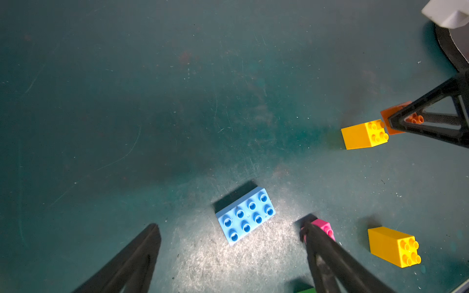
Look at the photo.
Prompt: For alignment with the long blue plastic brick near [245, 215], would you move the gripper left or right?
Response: Looks like right.

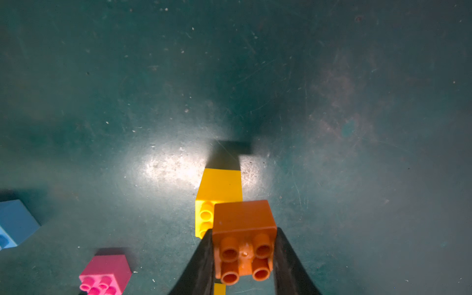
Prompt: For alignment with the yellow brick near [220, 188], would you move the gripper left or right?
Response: Looks like left.

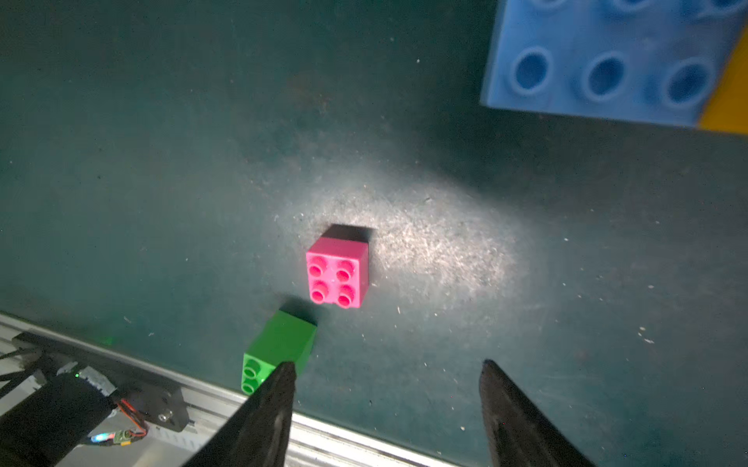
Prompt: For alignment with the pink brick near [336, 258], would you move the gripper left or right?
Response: Looks like left.

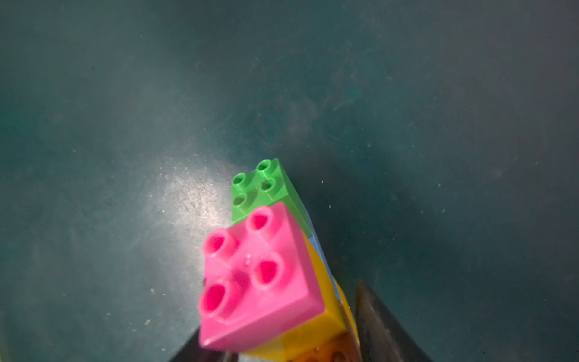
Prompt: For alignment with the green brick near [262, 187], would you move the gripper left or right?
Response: Looks like left.

